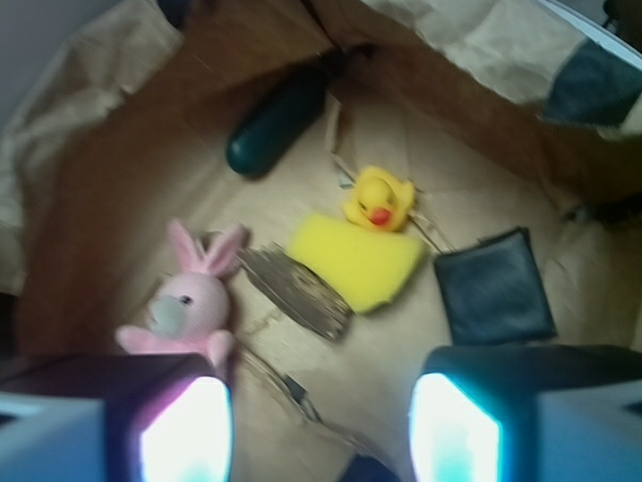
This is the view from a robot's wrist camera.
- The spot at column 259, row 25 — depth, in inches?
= 6
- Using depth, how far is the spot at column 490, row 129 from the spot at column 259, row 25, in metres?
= 0.12
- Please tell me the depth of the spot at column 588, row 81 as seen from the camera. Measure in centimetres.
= 9
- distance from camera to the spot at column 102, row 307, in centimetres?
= 19
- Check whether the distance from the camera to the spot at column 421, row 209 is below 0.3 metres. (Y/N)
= Y
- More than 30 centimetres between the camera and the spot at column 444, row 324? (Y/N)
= N
